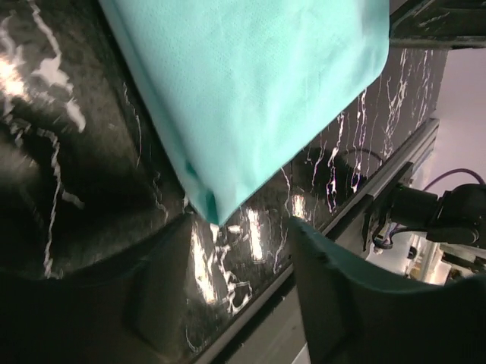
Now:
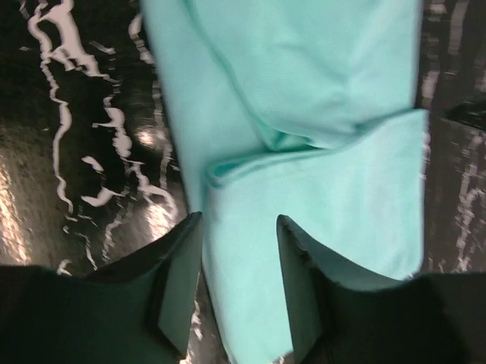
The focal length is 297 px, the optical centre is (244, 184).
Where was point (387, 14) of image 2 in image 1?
out of view
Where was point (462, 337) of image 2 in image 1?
on the gripper
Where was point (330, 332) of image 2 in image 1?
on the gripper
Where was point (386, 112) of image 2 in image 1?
out of view
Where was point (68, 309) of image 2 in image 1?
on the gripper
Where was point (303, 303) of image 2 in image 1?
on the gripper
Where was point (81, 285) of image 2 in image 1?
on the gripper
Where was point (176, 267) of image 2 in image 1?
on the gripper
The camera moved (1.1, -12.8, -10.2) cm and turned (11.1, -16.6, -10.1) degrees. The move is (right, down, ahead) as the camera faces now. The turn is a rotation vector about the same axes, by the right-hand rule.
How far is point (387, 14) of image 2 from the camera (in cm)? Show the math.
Same point in image 1: out of view, so can't triangulate
Estimated depth ≈ 23.9 cm
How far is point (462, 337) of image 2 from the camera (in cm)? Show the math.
Same point in image 1: it moves with the camera, so can't triangulate
Estimated depth ≈ 3.1 cm
